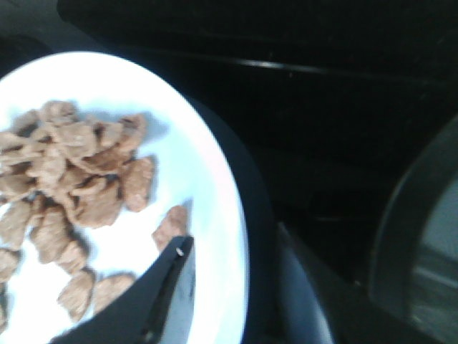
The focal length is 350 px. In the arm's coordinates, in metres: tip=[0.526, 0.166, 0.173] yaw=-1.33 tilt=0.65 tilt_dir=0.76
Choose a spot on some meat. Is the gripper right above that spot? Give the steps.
Meat: pixel (172, 226)
Where the gripper would land: (250, 257)
Error right in the picture ~ -0.041 m
Error up in the picture ~ 0.012 m
Picture right, in the arm's axes = (cos(yaw), sin(yaw)) = (cos(-1.33), sin(-1.33)) = (0.238, -0.971)
Picture up, in the arm's axes = (-sin(yaw), cos(yaw)) = (0.971, 0.238)
Move = error right * picture right + error up * picture up = -0.041 * (0.238, -0.971) + 0.012 * (0.971, 0.238) = (0.002, 0.043) m
New position = tip + move = (0.526, 0.166) + (0.002, 0.043) = (0.528, 0.209) m
Length of the move = sqrt(0.002**2 + 0.043**2) = 0.043 m
Lined up (within 0.02 m)? 0.043 >= 0.02, so no
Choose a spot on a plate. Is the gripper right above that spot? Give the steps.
Plate: pixel (110, 87)
Where the gripper would land: (250, 257)
Error right in the picture ~ -0.067 m
Error up in the picture ~ 0.077 m
Picture right, in the arm's axes = (cos(yaw), sin(yaw)) = (cos(-1.33), sin(-1.33)) = (0.238, -0.971)
Picture up, in the arm's axes = (-sin(yaw), cos(yaw)) = (0.971, 0.238)
Move = error right * picture right + error up * picture up = -0.067 * (0.238, -0.971) + 0.077 * (0.971, 0.238) = (0.059, 0.083) m
New position = tip + move = (0.526, 0.166) + (0.059, 0.083) = (0.585, 0.249) m
Length of the move = sqrt(0.059**2 + 0.083**2) = 0.102 m
Lined up (within 0.02 m)? 0.102 >= 0.02, so no
